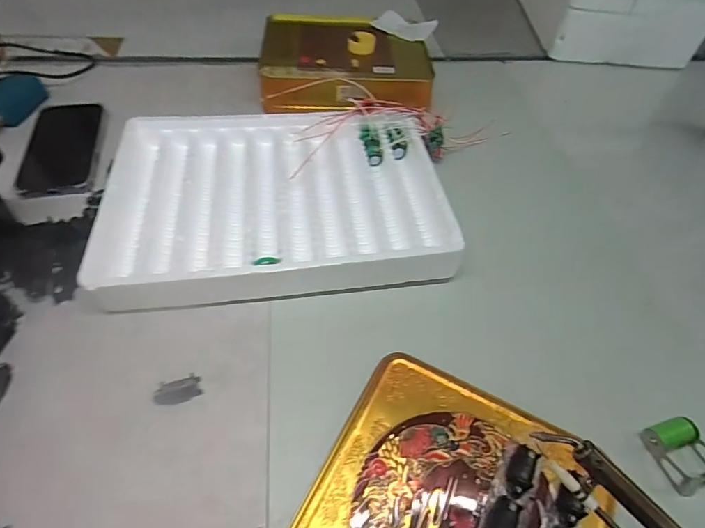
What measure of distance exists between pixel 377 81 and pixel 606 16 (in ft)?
1.307

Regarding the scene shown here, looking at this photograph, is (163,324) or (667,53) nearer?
(163,324)

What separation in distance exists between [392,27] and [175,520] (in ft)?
2.240

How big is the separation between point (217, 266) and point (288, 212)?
0.096m

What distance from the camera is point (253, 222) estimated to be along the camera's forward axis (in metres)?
0.431

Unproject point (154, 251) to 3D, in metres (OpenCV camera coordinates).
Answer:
(-0.188, -0.012, 0.400)

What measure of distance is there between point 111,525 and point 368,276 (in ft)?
0.902

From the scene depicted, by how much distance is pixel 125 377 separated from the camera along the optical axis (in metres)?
0.343

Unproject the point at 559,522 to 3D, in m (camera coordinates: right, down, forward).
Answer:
(0.142, 0.178, 0.284)

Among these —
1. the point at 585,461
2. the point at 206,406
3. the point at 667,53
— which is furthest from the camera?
the point at 667,53

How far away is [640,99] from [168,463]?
84.8cm

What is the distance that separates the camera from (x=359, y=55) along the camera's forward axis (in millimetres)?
603

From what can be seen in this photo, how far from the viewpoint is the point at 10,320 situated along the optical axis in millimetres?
370

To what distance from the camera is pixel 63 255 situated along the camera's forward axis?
0.415 metres

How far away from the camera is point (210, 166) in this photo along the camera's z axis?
1.568ft

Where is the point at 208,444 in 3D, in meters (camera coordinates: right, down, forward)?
(-0.108, 0.136, 0.316)

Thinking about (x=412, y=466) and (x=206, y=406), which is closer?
(x=412, y=466)

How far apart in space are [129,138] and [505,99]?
59.1 cm

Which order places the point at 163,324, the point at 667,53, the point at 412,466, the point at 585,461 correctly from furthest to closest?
the point at 667,53 > the point at 163,324 > the point at 412,466 > the point at 585,461

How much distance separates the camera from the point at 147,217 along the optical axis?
42.4cm

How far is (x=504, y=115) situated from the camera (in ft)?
2.364

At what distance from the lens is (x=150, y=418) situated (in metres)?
0.324

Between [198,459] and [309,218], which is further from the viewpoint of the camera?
[309,218]
